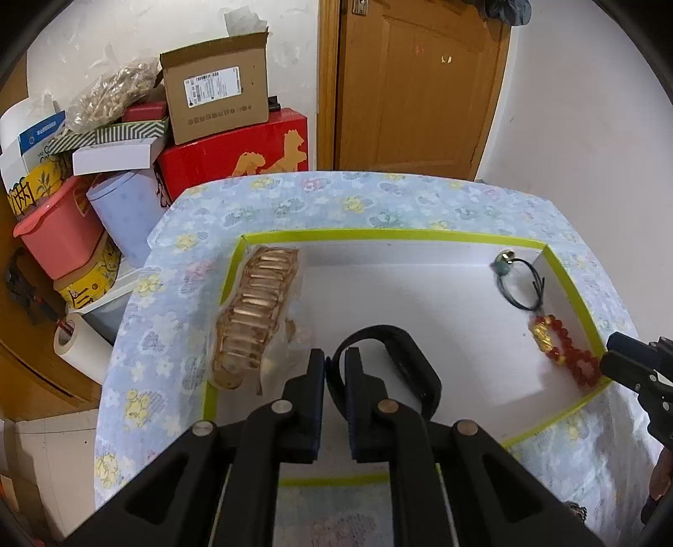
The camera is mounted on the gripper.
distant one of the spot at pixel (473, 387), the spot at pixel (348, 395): The spot at pixel (473, 387)
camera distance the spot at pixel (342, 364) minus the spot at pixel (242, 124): -0.365 metres
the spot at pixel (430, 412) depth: 0.117 metres
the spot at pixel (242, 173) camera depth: 0.604 metres
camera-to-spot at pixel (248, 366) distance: 0.103 metres
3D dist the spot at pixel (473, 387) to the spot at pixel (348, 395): 0.103 metres
